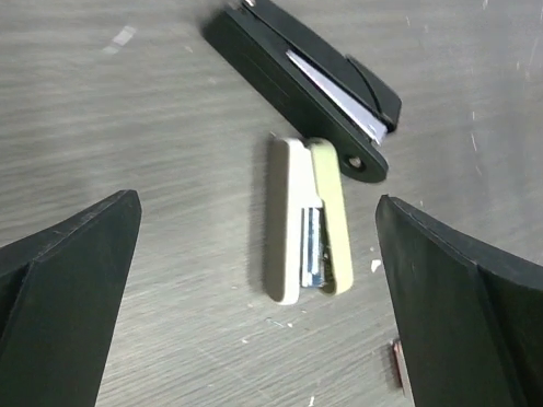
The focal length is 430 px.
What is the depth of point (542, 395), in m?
0.067
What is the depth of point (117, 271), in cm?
12.7
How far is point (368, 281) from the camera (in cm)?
32.4
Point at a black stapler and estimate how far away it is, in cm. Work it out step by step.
Location: (322, 90)
Opposite edges: (282, 115), (339, 54)
Apparent size = √((339 − 282)² + (115 − 54)²) = 83 px
Real size ≈ 5.6 cm
Distance from the camera = focal length × real size ÷ apparent size = 430 × 5.6 ÷ 83 = 29.0 cm
